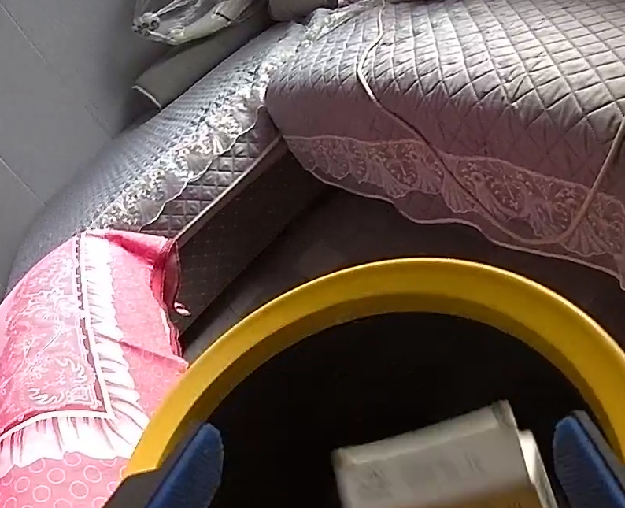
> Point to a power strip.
I don't see a power strip.
> How far does the spot at (585,10) sit from the yellow-rimmed trash bin at (402,280)?
23.9 inches
